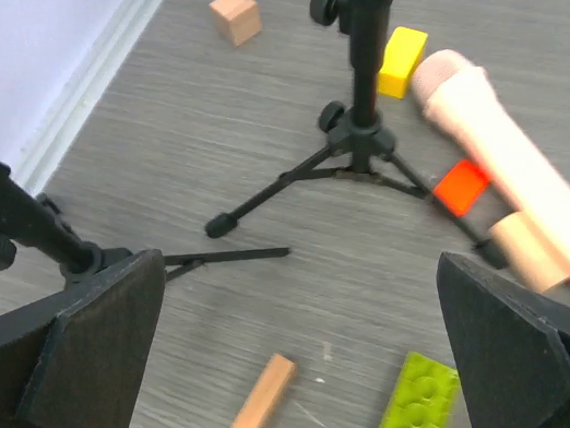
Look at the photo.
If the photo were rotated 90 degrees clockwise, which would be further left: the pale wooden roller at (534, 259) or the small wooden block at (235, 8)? the pale wooden roller
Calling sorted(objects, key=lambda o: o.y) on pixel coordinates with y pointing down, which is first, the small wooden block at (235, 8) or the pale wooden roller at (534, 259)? the small wooden block
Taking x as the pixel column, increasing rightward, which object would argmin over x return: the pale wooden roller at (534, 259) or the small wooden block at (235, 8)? the small wooden block
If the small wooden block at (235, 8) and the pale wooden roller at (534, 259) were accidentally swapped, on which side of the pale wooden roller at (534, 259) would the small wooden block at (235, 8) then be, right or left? right
